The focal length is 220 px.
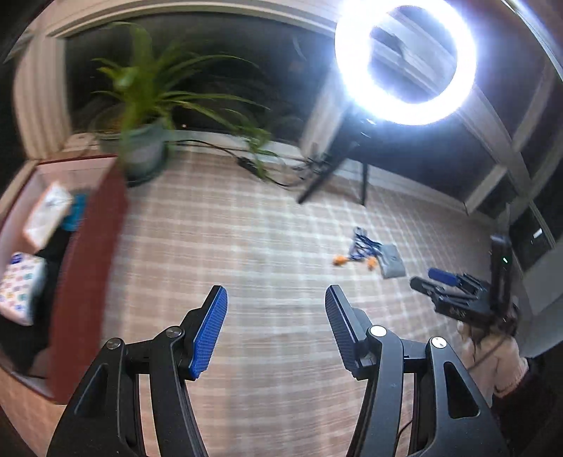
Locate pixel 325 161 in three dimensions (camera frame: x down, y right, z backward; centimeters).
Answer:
(-17.1, 11.4, -48.1)

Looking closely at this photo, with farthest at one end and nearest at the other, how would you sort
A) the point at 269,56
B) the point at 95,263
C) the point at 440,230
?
the point at 440,230 → the point at 269,56 → the point at 95,263

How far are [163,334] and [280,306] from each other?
8.69 inches

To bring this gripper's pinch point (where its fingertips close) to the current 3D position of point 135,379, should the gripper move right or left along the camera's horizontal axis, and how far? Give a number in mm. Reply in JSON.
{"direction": "left", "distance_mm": 55}

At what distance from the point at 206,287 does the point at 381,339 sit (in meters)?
0.24

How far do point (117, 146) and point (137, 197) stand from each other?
10.0cm

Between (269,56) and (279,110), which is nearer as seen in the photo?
(269,56)

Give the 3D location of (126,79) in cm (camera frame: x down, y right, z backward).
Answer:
(-24.4, -23.7, -21.1)

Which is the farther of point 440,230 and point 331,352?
point 440,230

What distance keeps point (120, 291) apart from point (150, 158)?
0.23 m

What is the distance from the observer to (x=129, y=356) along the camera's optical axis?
2.33 inches

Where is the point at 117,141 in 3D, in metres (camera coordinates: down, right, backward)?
(-0.137, -0.237, -0.234)

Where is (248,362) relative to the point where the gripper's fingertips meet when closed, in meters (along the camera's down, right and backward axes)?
(0.116, -0.033, -0.090)

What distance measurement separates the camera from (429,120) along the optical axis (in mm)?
273

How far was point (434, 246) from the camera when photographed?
1.565 feet

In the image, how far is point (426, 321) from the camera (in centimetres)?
32.1

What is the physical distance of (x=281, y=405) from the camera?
0.642 ft

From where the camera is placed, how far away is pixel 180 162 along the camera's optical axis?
0.39 metres

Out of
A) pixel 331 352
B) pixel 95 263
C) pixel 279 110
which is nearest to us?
pixel 95 263

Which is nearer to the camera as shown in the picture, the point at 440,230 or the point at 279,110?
the point at 279,110

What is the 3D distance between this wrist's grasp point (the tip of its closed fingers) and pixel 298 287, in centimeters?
17.9

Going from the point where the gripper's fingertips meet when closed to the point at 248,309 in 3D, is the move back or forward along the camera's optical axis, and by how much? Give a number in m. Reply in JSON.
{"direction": "forward", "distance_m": 0.132}

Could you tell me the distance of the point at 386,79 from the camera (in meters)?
0.23

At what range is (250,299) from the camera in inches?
10.67

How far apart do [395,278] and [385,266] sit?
37 millimetres

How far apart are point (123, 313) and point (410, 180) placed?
0.82 metres

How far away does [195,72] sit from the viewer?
308mm
